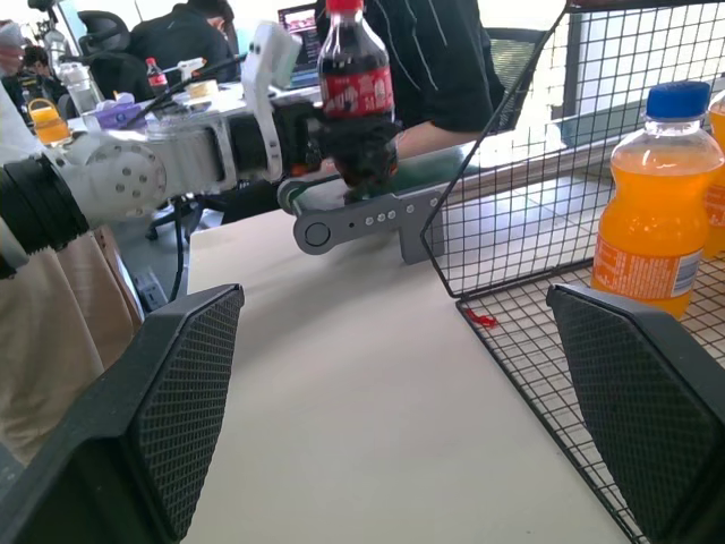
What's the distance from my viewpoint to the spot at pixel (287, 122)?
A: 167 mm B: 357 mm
B
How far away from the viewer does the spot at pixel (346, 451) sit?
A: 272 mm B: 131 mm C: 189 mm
A
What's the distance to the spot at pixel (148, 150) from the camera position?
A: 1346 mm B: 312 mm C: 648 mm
B
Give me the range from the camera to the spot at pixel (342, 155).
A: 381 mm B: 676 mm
A
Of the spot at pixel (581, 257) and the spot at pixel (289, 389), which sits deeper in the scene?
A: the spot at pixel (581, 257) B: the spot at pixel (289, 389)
A
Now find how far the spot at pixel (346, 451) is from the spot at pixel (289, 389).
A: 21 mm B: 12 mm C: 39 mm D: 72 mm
D
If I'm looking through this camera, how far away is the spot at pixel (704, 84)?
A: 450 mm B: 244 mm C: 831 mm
B
